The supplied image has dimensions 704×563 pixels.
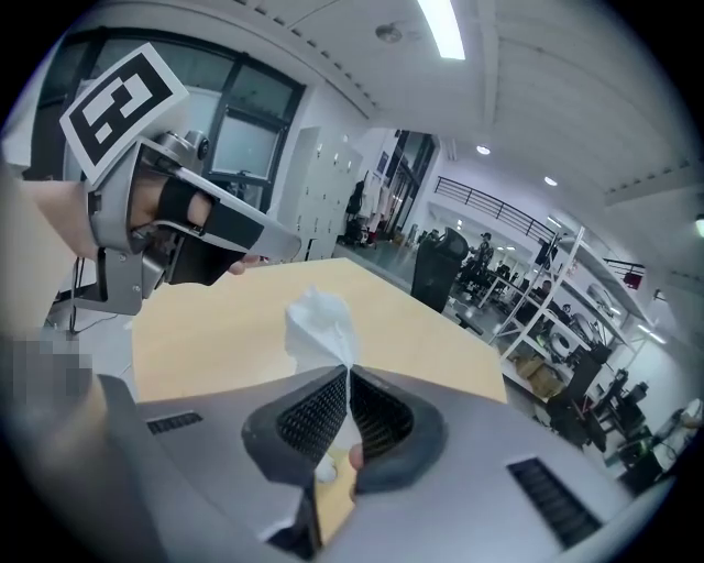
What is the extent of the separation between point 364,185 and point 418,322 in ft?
8.999

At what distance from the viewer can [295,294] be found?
523 millimetres

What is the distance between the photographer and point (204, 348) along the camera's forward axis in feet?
0.841

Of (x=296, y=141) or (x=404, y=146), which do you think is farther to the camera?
(x=404, y=146)

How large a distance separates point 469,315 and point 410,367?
2.445 meters

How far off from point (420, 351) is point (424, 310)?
0.970 feet

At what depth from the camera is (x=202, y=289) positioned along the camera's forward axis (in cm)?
38.4

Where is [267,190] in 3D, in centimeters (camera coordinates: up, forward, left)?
(133.0, 199.7, 115.9)

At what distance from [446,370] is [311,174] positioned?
204.6cm

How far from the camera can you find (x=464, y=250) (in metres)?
0.965

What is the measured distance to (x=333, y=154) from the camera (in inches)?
65.28

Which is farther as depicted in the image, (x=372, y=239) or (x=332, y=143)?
(x=372, y=239)

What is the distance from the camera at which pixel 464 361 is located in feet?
1.586

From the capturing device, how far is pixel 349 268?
2.876ft

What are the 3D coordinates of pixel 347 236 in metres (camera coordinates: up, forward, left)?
(0.986, 3.267, 0.078)

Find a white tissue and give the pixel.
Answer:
[320, 320]

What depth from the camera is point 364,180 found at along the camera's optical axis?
8.533 ft

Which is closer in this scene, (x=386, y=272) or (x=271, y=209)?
(x=271, y=209)
